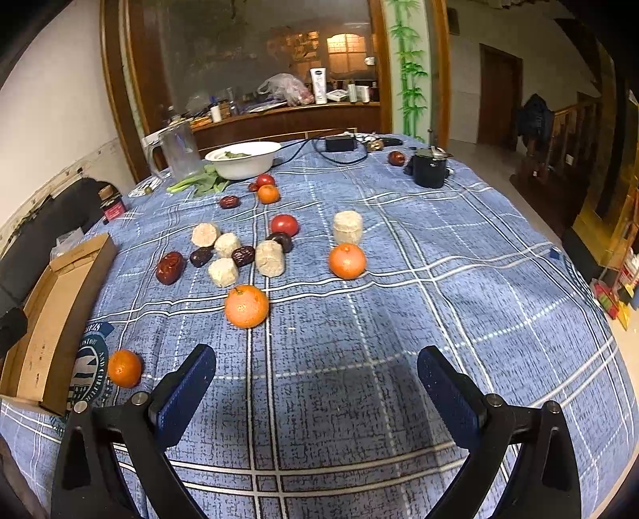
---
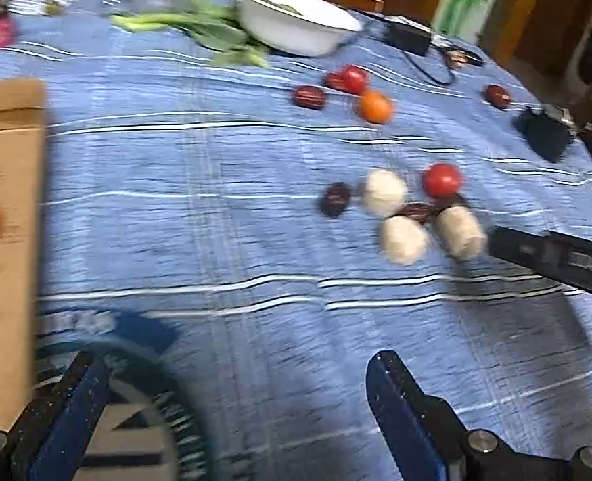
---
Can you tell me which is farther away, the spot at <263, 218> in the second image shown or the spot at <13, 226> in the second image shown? The spot at <263, 218> in the second image shown
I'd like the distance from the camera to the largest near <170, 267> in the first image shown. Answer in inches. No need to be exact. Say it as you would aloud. Nine inches
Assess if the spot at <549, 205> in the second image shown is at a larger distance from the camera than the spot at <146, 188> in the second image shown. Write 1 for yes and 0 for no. 1
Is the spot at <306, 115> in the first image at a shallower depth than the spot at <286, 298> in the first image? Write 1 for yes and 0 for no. 0
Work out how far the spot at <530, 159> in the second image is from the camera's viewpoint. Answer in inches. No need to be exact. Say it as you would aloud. Seventeen inches
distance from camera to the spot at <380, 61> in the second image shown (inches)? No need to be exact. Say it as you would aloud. Nineteen inches
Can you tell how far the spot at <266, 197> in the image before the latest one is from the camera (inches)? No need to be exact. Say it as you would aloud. Thirteen inches
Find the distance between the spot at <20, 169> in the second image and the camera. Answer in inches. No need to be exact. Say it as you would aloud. Nine inches
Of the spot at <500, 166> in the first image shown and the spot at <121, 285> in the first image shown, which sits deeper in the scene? The spot at <500, 166> in the first image shown
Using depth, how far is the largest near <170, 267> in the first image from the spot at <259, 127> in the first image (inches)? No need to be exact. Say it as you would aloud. Thirty-four inches
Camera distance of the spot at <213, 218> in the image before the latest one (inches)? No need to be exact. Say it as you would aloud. Thirteen inches
